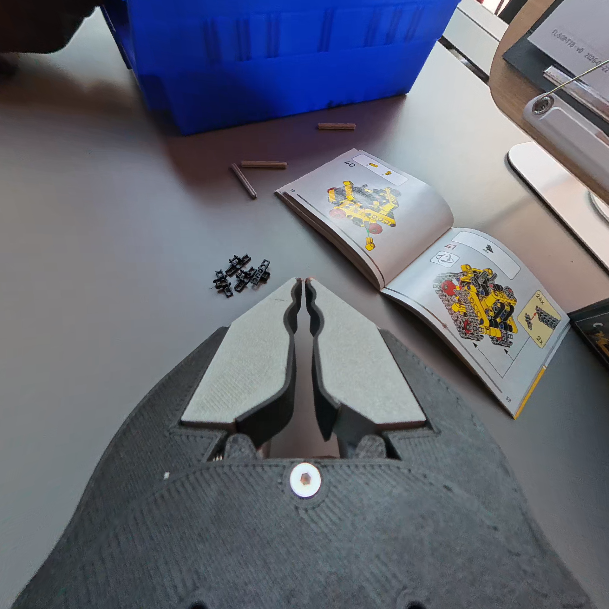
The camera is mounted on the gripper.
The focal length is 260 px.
1. The open instruction booklet at column 412, row 250 to the bin at column 280, row 66, how far? Report lengths in meters. A rough figure will do.
Roughly 0.19 m in a straight line.
2. Which of the two, the bin at column 280, row 66 or the spot at column 19, row 544, is further from the camera?
The bin at column 280, row 66 is more distant.
3. how far away is the open instruction booklet at column 412, row 250 from the camera in this shot
Report lengths in meters. A rough figure will do.
Maybe 0.20 m.
4. Relative to the camera, is the spot at column 103, row 272 nearer than the spot at column 225, row 200?
yes
5. Give me the depth of the spot at column 518, row 283. Report lengths in meters. A rough figure will do.
Around 0.19 m.
6. Quick one: depth of the spot at column 457, row 365? Report lengths in meters. A rough figure will do.
0.18 m, roughly.
7. I need to know: is the spot at column 303, row 3 over 0.39 m from the camera?
no
8. Camera-to-spot at column 158, row 61 range? Report lengths in meters. A rough figure will do.
0.17 m.
